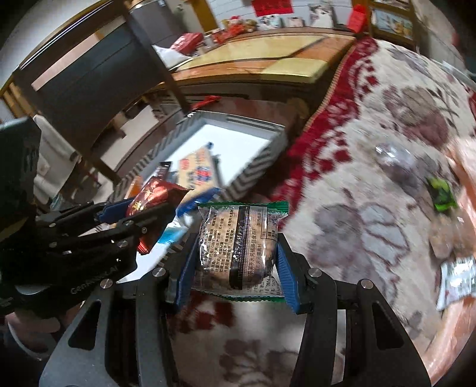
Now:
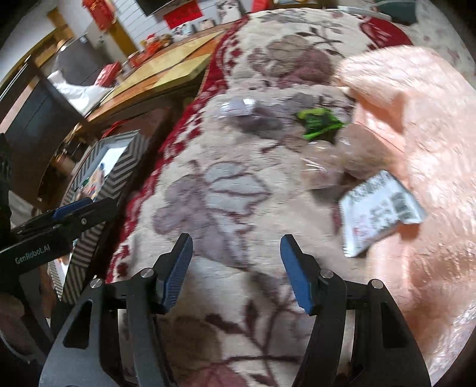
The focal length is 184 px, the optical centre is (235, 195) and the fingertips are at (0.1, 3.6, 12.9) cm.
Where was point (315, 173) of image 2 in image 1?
[442, 245]
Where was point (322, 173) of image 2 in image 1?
[446, 247]
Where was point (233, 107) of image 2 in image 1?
[398, 156]
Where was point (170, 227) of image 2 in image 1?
[332, 262]
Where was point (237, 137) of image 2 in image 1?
[386, 182]
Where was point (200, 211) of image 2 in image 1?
[361, 251]
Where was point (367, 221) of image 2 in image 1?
[456, 289]
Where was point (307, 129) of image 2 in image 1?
[437, 200]
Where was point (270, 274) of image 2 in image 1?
[402, 317]
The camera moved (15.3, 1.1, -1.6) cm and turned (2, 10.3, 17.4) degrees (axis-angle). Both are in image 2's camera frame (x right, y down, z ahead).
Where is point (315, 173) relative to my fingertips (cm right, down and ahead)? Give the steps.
Same point in image 1: (442, 245)
Lens distortion: too large to triangulate
Estimated depth: about 15.8 cm
Right of the camera: about 7.4 cm
Down from the camera: about -2.1 cm
Offset = (right, down, depth) - fingertips = (7.4, -2.1, 15.8) - (0.1, 3.6, 12.9) = (7.3, -5.7, 2.9) cm
Would closing now pinch that exact spot? no
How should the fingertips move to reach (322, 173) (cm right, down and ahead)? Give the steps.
Same point in image 1: (446, 247)
Lens distortion: too large to triangulate
Estimated depth: about 15.5 cm
Right of the camera: about 7.9 cm
Down from the camera: about -2.0 cm
Offset = (right, down, depth) - fingertips = (7.9, -2.0, 15.5) - (0.1, 3.6, 12.9) = (7.8, -5.6, 2.6) cm
Would closing now pinch that exact spot? no
